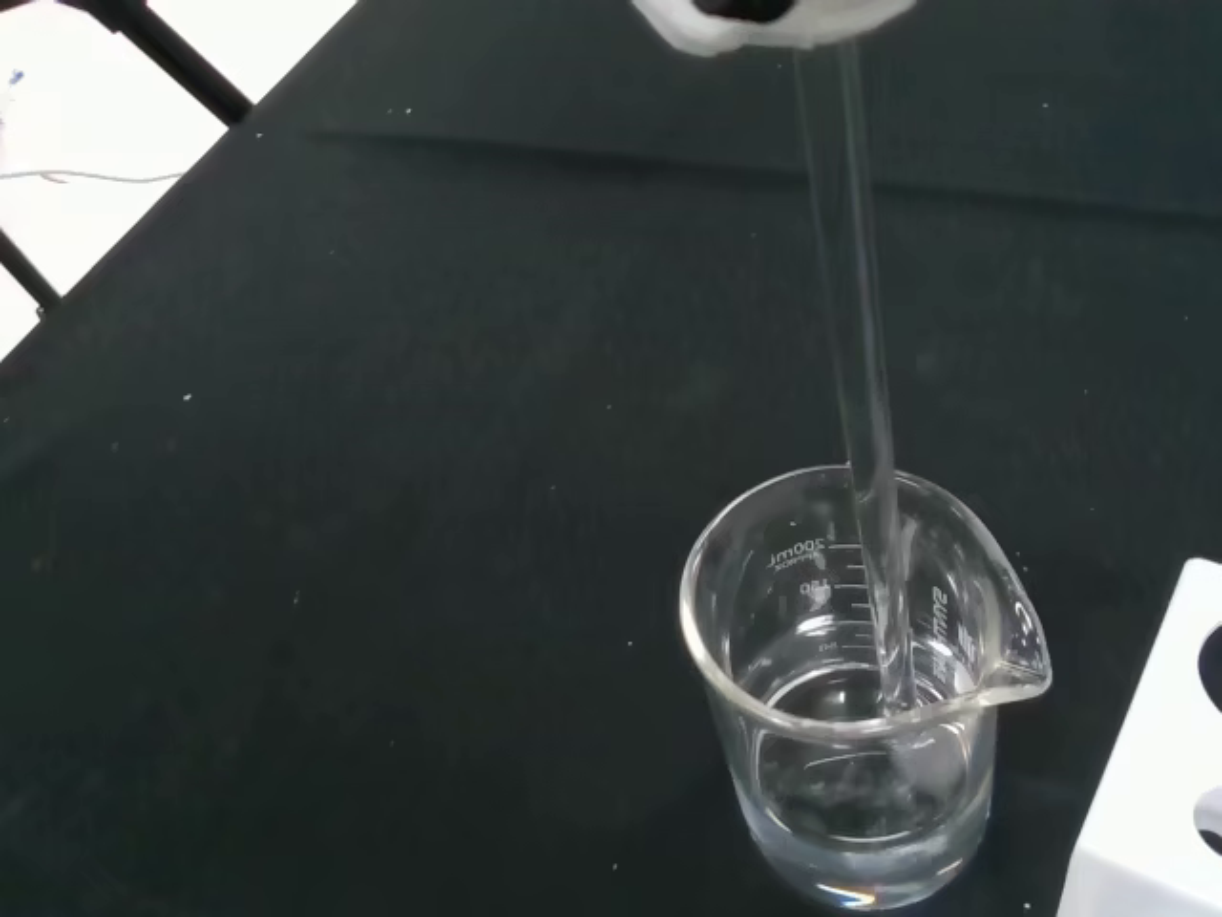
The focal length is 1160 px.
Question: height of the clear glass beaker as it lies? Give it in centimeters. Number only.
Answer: 10.1

